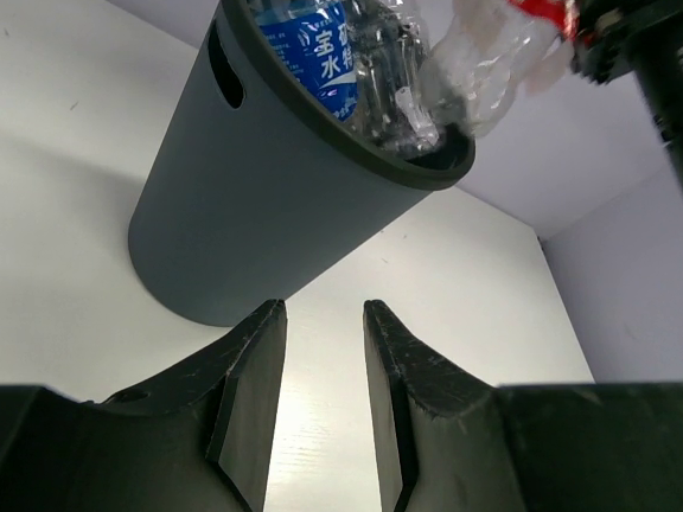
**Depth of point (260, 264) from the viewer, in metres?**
0.314

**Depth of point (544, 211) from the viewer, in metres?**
0.931

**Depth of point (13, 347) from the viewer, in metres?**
0.305

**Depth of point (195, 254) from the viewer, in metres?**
0.319

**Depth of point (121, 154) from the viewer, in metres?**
0.437

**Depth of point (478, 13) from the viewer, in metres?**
0.274

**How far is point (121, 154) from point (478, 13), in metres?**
0.336

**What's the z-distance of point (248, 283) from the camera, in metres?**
0.336

